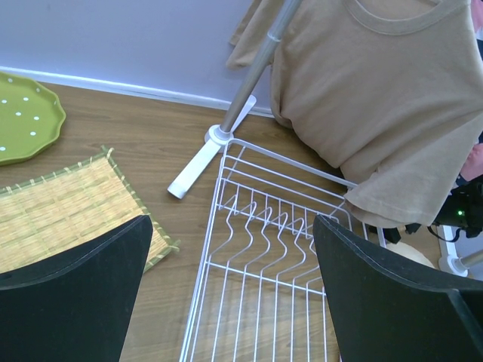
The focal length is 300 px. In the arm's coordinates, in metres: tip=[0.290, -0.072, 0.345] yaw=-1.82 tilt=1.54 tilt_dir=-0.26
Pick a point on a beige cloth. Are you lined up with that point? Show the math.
Beige cloth: at (378, 78)
Spot straight below the gripper: (143, 339)
Offset right in the picture ≈ 0.248 m
Offset up in the picture ≈ 0.328 m
Picture right, in the arm's axes = (cos(yaw), sin(yaw)) = (cos(-1.82), sin(-1.82)) = (-0.247, -0.969)
Picture up, in the arm's axes = (-sin(yaw), cos(yaw)) = (0.969, -0.247)
Move = offset right · picture right + offset up · picture up = 0.248 · (-0.247, -0.969) + 0.328 · (0.969, -0.247) = (0.257, -0.321) m
Goal = tip + move = (0.290, -0.072) + (0.257, -0.321) = (0.547, -0.393) m
Length of the move = √(0.257² + (-0.321)²) = 0.411 m
Lined up (within 0.02 m)? 0.411 ≥ 0.02, so no
